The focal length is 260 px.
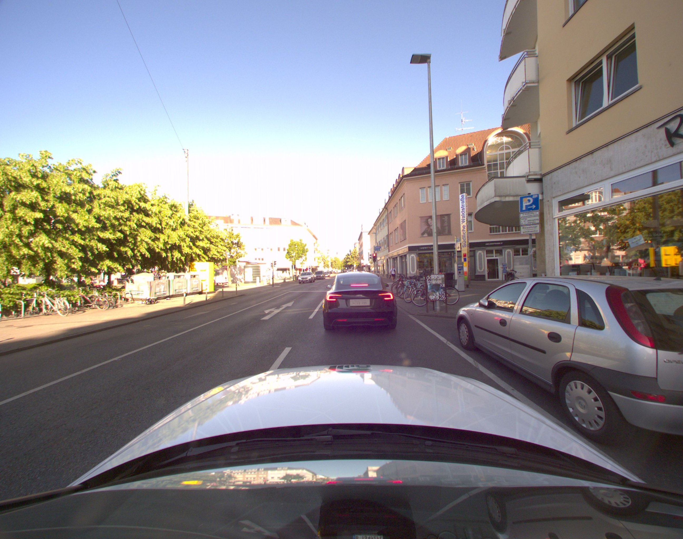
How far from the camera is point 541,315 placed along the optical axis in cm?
293

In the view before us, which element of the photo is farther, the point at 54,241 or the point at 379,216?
the point at 379,216

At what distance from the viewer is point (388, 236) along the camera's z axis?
39.4m

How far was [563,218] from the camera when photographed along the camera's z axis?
322 inches

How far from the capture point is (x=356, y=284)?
19.8ft

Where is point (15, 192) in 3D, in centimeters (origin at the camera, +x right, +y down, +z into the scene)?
(-1269, -287, 982)

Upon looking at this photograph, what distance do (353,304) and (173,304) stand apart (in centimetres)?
1236

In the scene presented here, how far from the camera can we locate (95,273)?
12.5 m

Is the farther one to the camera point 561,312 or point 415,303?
point 415,303

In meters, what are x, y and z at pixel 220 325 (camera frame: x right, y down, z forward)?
(-3.75, 1.69, 7.62)

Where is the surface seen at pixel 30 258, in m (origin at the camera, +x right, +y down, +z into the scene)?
(-13.18, -0.41, 10.67)

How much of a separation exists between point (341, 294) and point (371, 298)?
2.25 feet

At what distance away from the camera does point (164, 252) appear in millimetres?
16207

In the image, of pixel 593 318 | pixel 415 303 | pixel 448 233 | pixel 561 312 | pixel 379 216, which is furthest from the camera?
pixel 379 216

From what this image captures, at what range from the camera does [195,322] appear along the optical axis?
8.27m

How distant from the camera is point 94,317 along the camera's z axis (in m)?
9.87

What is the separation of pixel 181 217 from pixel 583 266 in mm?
21583

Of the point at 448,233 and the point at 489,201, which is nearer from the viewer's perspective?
the point at 489,201

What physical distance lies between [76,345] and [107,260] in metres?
8.76

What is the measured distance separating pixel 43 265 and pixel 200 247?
31.6ft

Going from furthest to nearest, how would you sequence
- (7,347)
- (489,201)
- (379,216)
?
(379,216) → (489,201) → (7,347)

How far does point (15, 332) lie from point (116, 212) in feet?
22.7

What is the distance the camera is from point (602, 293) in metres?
2.30
